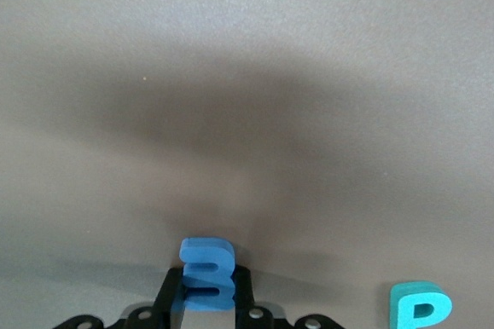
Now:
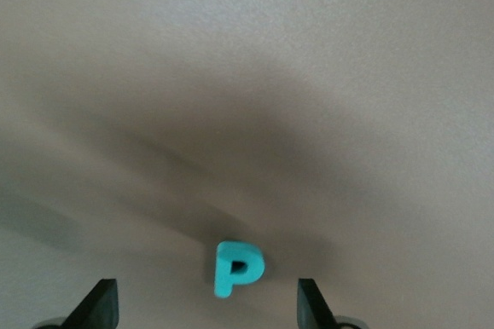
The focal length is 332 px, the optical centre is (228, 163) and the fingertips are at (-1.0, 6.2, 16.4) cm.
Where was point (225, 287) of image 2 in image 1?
out of view
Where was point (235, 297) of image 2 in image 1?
out of view
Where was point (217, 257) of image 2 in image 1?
[395, 303]
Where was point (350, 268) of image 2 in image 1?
out of view
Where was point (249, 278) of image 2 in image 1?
[435, 319]
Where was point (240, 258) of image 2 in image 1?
[424, 300]
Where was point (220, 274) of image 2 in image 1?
[402, 319]
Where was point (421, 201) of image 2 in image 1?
out of view
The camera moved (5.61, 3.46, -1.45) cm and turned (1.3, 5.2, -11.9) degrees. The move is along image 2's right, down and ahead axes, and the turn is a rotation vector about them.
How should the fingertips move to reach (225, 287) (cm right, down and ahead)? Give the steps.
Match in image 1: out of view, so can't triangulate
Depth: about 18.1 cm
Right of the camera = (x - centre x) * depth / focal length = (225 - 228) * 18.1 / 332 = -0.2 cm
Down from the camera = (y - centre y) * depth / focal length = (287 - 163) * 18.1 / 332 = 6.8 cm
From the fingertips = (right, down, depth) - fingertips = (-0.2, 6.8, 18.1) - (-1.0, 6.2, 16.4) = (0.8, 0.6, 1.7) cm
Between the fingers? no
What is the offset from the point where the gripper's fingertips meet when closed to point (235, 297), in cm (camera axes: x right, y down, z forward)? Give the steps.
Match in image 1: out of view, so can't triangulate
Depth: about 19.2 cm
Right of the camera: about 0.4 cm
Down from the camera: about 7.9 cm
From the fingertips = (right, down, depth) - fingertips = (0.4, 7.9, 19.2) - (-1.0, 6.2, 16.4) = (1.4, 1.7, 2.8) cm
Between the fingers? no
